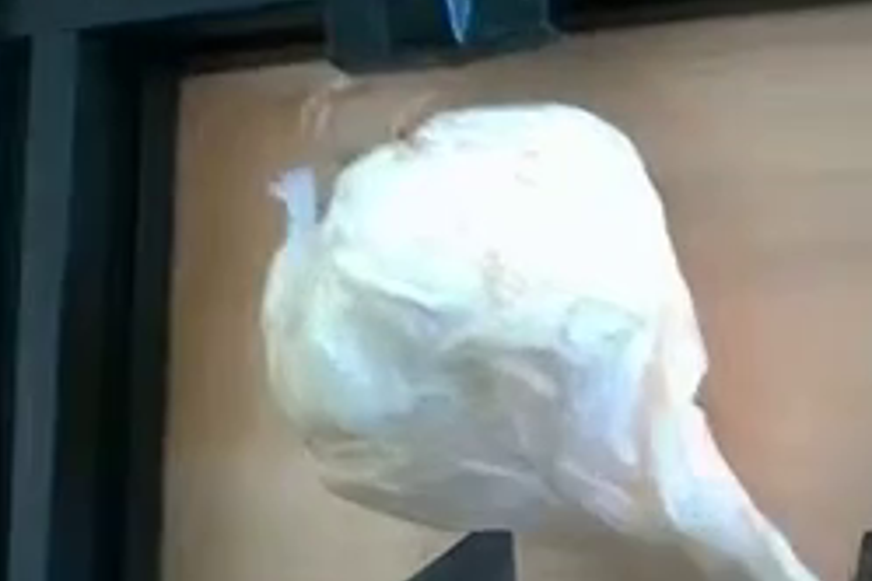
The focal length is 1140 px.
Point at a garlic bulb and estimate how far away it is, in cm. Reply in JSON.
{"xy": [488, 379], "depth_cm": 9.9}
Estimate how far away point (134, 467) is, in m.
0.158
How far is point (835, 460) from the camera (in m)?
0.132
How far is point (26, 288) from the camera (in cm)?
14.7
